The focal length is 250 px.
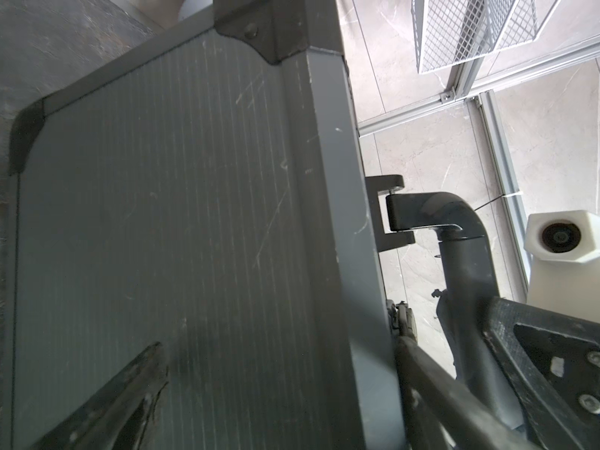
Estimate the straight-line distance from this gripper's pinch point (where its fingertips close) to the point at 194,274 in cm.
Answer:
4.5

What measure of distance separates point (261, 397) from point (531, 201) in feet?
2.722

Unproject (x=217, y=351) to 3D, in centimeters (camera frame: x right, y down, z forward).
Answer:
(-3.1, 4.4, 9.3)

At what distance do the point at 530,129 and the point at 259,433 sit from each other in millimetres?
866

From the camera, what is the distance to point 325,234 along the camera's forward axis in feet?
0.271

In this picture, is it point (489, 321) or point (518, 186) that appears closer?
point (489, 321)

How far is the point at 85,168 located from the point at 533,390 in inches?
9.43

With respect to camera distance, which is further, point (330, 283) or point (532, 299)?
point (532, 299)

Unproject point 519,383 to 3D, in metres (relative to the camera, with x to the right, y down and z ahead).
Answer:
(0.101, 0.069, 0.130)

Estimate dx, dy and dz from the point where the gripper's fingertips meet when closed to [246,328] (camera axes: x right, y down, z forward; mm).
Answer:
(-11, -13, -6)

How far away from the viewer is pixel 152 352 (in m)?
0.085

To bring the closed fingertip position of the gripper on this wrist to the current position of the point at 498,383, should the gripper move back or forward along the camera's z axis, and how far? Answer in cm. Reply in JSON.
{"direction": "forward", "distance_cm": 4.0}

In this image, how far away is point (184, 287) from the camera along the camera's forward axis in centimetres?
10.0

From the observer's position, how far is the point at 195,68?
0.343ft

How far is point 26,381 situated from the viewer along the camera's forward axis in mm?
129

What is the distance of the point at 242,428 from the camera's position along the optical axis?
0.291 feet

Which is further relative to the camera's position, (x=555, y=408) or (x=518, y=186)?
(x=518, y=186)

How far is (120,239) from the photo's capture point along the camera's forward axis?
112 millimetres

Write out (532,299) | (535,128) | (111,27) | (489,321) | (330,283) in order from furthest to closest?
(535,128) > (111,27) > (532,299) > (489,321) > (330,283)

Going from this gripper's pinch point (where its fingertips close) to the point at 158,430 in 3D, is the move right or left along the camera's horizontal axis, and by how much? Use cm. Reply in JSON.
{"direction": "left", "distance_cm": 4.9}

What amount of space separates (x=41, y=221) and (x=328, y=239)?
164 millimetres

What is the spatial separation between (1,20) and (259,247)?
0.859ft

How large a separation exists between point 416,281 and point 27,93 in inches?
33.73

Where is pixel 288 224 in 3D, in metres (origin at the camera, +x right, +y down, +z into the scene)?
(-0.004, 0.000, 0.087)

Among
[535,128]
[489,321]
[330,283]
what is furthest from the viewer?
[535,128]

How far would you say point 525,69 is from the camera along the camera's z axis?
0.642 m

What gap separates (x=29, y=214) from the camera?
13.5 centimetres
